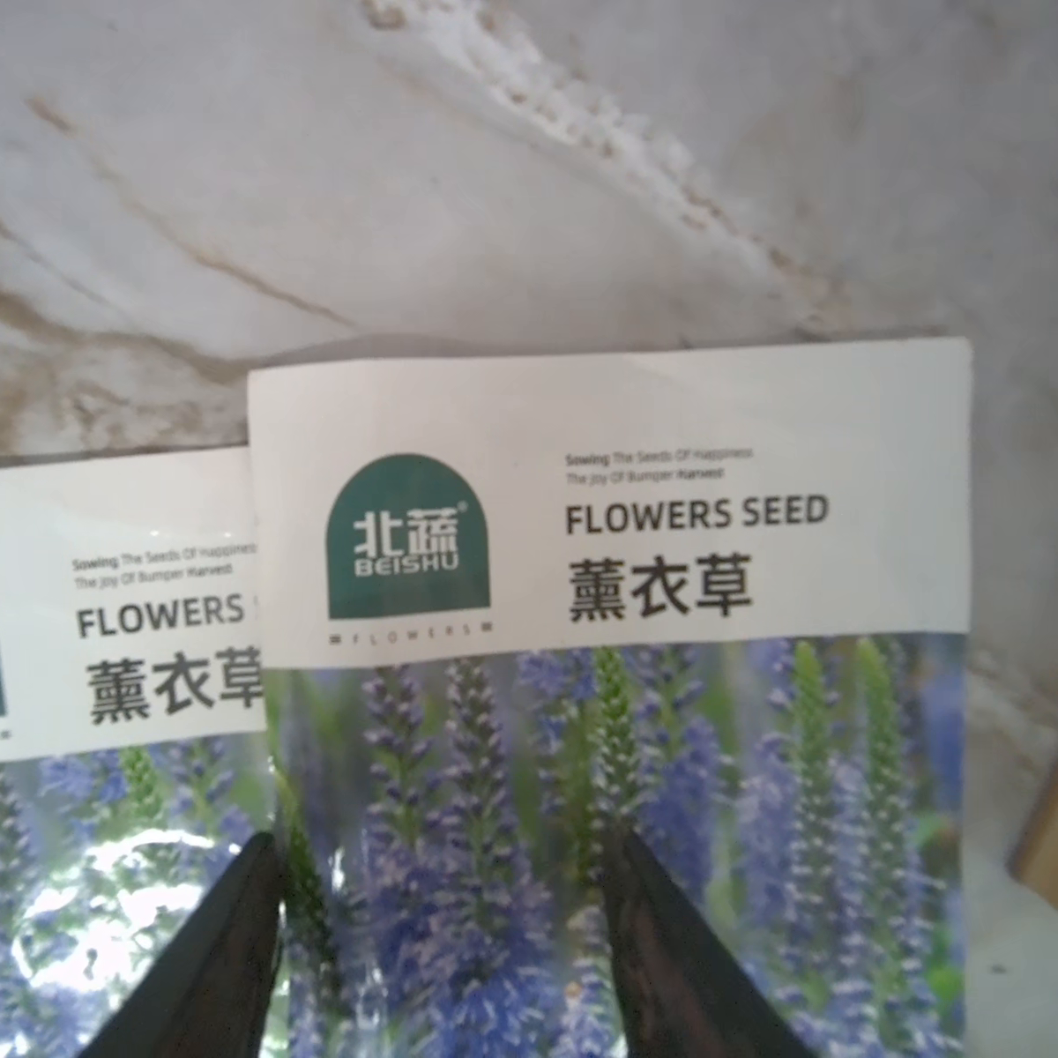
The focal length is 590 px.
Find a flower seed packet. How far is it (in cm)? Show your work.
Position in the image: (618, 575)
Edges: (270, 701), (962, 698)
Span in pixels = √((962 - 270)² + (701 - 698)²) = 692 px
Real span ≈ 11.1 cm
Distance from the camera = focal length · real span / span in pixels = 590 · 11.1 / 692 = 9.5 cm
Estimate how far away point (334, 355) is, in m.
0.094
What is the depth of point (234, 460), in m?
0.094
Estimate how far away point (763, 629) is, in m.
0.095
